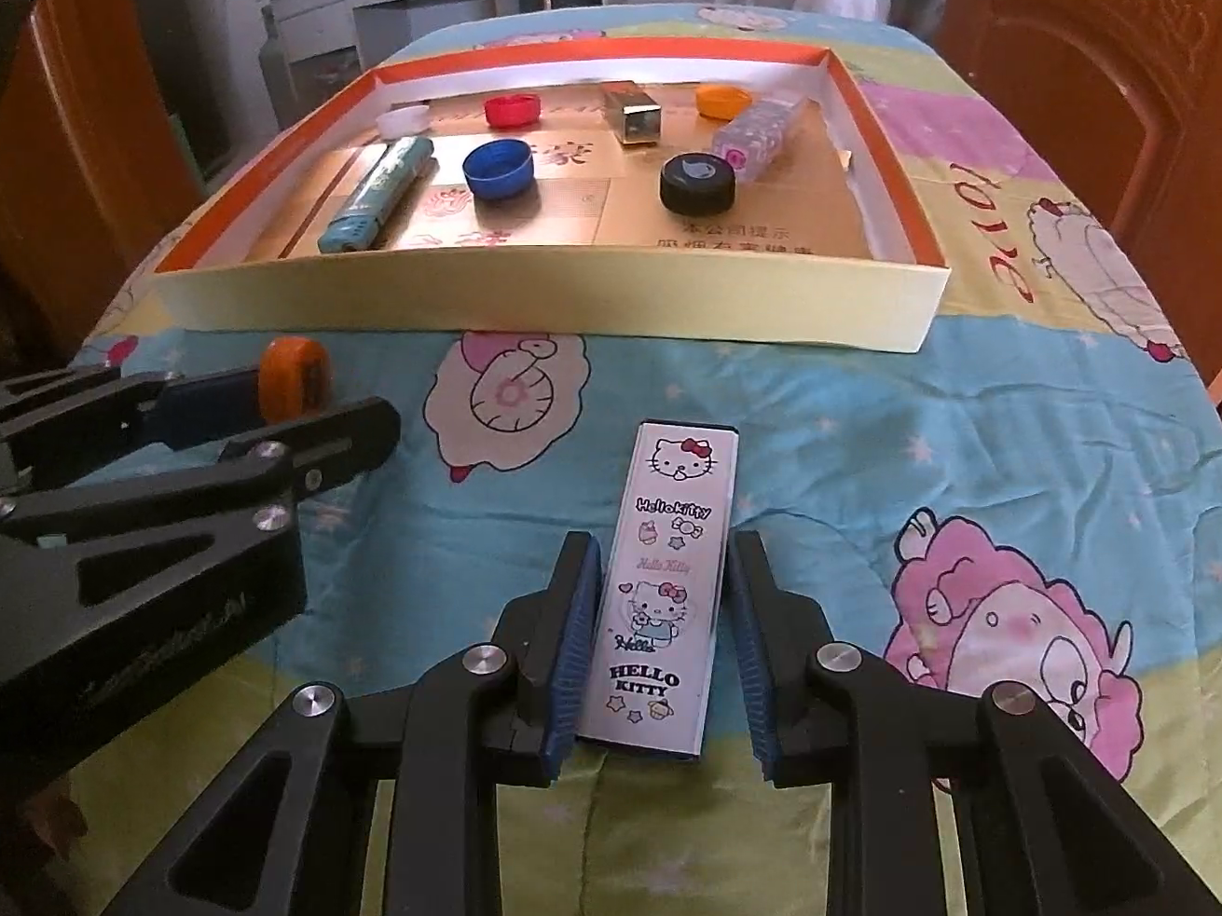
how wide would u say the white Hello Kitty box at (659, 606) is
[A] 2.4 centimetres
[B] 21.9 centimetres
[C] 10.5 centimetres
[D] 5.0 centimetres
[A]
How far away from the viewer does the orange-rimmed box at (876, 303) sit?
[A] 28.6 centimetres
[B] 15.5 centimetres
[B]
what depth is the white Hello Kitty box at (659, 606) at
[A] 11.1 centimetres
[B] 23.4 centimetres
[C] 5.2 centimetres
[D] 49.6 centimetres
[A]
